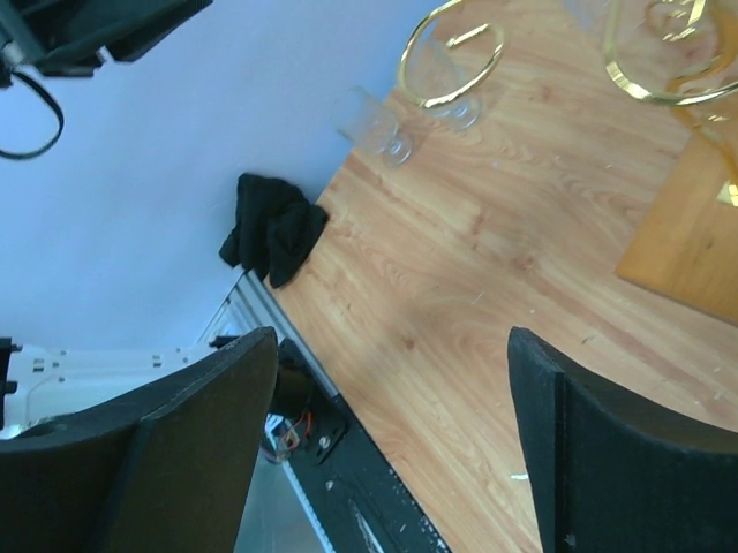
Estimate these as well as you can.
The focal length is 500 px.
[request] Say whether pixel 183,384 sits closer to the lens than pixel 336,189 does.
(A) Yes
(B) No
[reply] (A)
[request] I need to know which is nearer the camera, pixel 8,61 or pixel 482,347.
(A) pixel 8,61
(B) pixel 482,347
[reply] (A)
[request] am i right that pixel 189,383 is further from camera than pixel 381,394
(A) No
(B) Yes
[reply] (A)
[request] Range to pixel 27,243?
(A) 0.729 meters
(B) 1.487 meters
(C) 0.358 meters
(D) 3.032 meters
[reply] (A)
[request] distance from pixel 336,189 to pixel 183,384?
(A) 0.403 meters
(B) 1.351 meters
(C) 2.474 meters
(D) 0.738 meters
[reply] (D)
